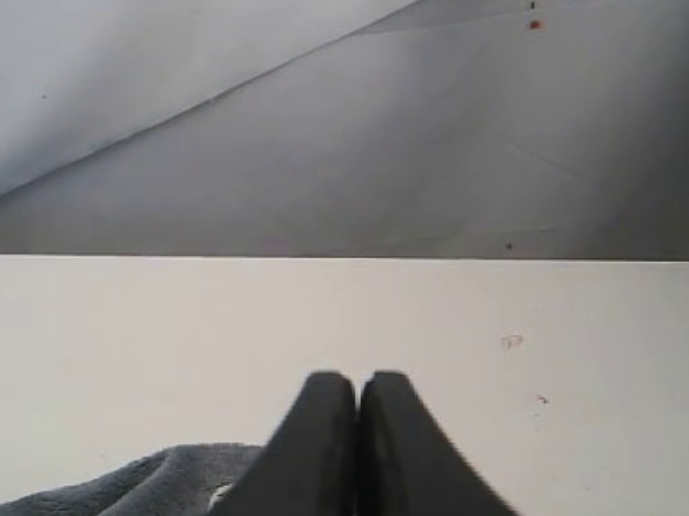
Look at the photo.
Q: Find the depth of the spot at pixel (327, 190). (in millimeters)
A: 987
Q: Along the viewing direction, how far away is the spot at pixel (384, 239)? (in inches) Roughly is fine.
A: 40
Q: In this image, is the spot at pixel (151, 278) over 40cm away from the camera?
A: Yes.
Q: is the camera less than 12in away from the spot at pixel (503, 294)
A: No.
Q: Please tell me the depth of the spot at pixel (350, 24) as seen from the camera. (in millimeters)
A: 879
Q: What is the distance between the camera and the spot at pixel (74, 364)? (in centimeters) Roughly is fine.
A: 58
